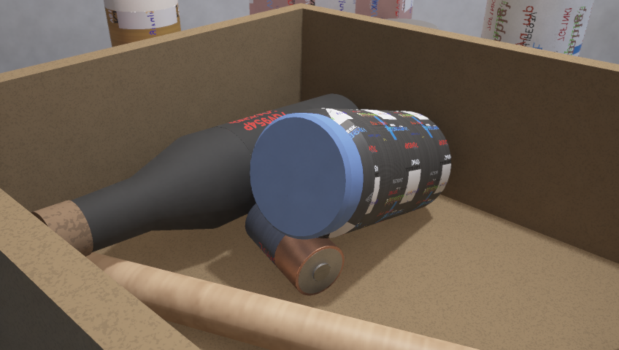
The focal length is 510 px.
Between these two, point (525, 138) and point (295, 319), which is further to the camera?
point (525, 138)

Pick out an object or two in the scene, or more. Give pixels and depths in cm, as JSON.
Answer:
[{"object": "jar", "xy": [346, 169], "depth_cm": 24.3}]

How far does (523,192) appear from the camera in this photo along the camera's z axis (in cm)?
34.5

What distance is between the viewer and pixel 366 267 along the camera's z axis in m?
0.316

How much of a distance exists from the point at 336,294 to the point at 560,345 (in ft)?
0.390

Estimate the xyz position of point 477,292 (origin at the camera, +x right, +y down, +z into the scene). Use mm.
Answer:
(97, 68, 298)

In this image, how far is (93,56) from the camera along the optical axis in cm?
29.3

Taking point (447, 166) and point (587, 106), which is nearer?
point (587, 106)

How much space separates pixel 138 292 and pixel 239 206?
7.5cm

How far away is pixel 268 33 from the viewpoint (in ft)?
1.272

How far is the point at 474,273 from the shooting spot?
311 mm

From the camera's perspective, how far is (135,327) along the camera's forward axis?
0.118m

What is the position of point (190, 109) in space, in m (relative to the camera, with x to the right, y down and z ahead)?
(-0.082, -0.046, 0.354)

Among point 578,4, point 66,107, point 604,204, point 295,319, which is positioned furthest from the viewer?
point 578,4

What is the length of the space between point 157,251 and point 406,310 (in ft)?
0.520

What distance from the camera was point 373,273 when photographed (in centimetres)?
31.0

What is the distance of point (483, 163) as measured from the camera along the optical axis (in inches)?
14.01

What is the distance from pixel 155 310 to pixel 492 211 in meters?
0.237
